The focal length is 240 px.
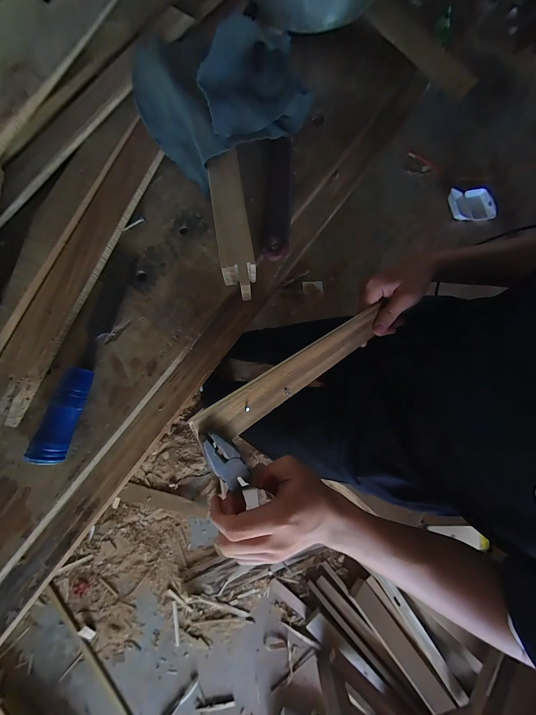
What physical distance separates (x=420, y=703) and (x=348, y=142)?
161.0 centimetres

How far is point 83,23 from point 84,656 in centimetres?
168.8

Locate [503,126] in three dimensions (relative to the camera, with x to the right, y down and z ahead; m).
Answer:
(1.262, -1.240, 1.309)

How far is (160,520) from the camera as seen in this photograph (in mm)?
998

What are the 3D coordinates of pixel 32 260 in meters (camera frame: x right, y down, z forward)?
(-0.242, -0.100, 0.251)

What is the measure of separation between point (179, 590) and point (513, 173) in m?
2.423

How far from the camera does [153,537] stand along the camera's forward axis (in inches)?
38.79

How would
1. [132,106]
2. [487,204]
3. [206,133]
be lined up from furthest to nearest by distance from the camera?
[487,204] > [132,106] > [206,133]

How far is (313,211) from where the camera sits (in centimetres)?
31.3

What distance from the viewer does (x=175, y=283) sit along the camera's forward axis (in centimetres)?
27.1

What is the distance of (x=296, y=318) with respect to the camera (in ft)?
3.860

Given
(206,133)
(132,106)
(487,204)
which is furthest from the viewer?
(487,204)

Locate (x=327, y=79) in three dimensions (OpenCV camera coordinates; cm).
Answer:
(7.8, -36.3, 31.9)

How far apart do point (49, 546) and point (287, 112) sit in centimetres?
52.2

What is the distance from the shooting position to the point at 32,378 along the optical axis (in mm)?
241

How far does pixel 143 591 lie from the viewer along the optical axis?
37.49 inches

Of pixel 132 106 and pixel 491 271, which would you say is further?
pixel 491 271

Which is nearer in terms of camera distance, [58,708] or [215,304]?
[215,304]

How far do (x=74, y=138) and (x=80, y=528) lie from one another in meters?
0.420

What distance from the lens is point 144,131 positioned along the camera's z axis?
0.287m

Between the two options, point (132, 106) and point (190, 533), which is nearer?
point (132, 106)

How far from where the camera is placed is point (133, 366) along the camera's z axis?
253 millimetres

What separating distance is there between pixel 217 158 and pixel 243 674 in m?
1.542
